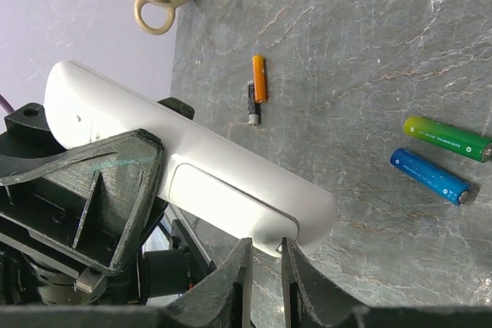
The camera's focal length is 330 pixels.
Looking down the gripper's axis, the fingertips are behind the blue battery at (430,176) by 29 mm.
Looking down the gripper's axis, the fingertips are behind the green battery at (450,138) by 36 mm.
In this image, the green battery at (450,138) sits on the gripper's right.
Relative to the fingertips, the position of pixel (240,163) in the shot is higher.
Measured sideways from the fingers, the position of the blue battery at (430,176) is 80 mm to the right.
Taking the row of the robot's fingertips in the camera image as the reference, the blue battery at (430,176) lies above it.
